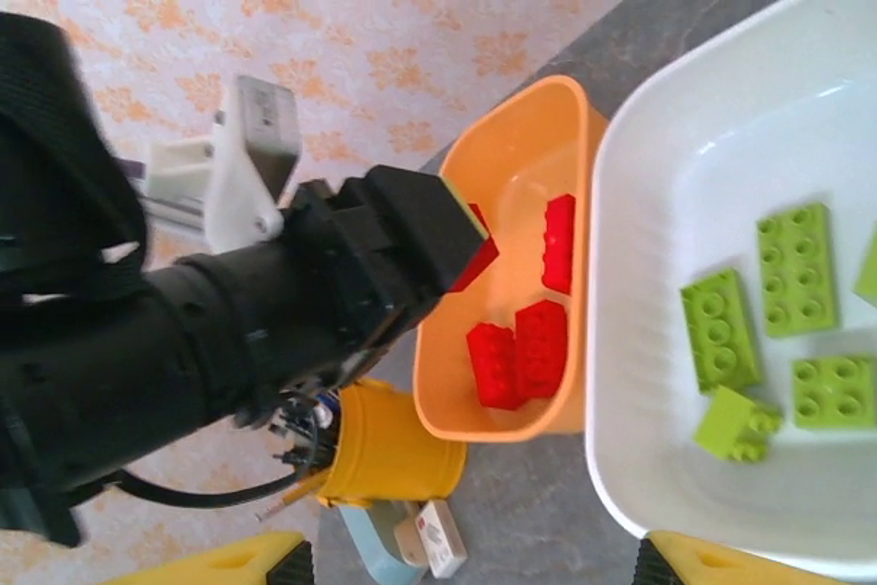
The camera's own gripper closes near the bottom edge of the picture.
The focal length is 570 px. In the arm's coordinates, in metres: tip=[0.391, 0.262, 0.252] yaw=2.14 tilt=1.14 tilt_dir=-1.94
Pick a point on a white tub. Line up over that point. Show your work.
White tub: pixel (618, 291)
Going straight down, the gripper lands at: (871, 558)
Offset right in the picture ≈ -0.099 m
Offset up in the picture ≈ 0.142 m
Picture right, in the arm's axes = (cos(yaw), sin(yaw)) = (cos(2.14), sin(2.14)) = (-0.539, 0.842)
Picture up, in the arm's axes = (-sin(yaw), cos(yaw)) = (-0.842, -0.539)
Move = offset right · picture right + offset up · picture up = -0.099 · (-0.539, 0.842) + 0.142 · (-0.842, -0.539) = (-0.066, -0.160) m
New position = tip + move = (0.391, 0.262) + (-0.066, -0.160) = (0.325, 0.102) m
Length of the move = √((-0.066)² + (-0.160)²) = 0.173 m
Lined up before the move (within 0.02 m)? 0.173 ≥ 0.02, so no
